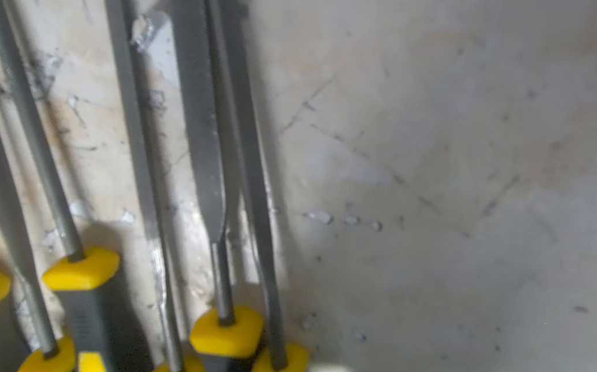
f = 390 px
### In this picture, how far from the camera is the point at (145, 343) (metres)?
about 0.11 metres

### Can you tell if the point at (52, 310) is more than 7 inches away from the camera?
no

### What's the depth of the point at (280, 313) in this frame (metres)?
about 0.09 metres

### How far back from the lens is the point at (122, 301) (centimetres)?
about 10 centimetres

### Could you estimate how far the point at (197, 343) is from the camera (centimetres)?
about 9 centimetres

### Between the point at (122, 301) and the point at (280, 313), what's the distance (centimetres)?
about 4 centimetres

